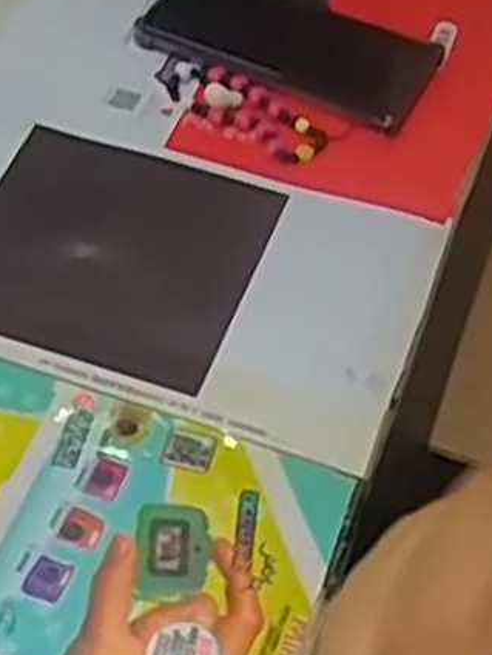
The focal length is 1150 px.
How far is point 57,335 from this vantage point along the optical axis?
546 mm

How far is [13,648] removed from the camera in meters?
0.45

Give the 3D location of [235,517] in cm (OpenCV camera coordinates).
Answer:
(-0.5, 8.2, 49.2)

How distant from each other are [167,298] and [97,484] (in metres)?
0.11

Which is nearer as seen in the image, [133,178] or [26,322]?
[26,322]

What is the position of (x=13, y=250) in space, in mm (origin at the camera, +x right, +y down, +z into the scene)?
(-117, -38, 573)

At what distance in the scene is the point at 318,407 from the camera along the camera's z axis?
53.1 centimetres

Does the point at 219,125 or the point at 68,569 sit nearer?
the point at 68,569

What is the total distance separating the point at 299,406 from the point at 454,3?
29.1cm

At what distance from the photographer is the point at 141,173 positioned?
61.2 cm

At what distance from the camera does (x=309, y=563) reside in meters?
0.48

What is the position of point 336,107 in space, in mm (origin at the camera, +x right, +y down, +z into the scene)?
(49, -121, 644)

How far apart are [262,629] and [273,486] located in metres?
0.07

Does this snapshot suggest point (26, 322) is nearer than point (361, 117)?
Yes

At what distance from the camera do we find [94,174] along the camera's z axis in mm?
610

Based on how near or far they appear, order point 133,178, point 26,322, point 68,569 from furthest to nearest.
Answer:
point 133,178
point 26,322
point 68,569

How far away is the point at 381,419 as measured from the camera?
1.733 ft

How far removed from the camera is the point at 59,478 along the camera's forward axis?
49.9 centimetres

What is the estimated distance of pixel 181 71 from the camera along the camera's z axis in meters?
0.66

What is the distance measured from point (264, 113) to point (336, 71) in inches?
2.70

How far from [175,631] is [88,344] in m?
0.15

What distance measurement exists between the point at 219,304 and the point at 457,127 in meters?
0.19

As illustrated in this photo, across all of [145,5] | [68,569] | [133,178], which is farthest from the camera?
[145,5]
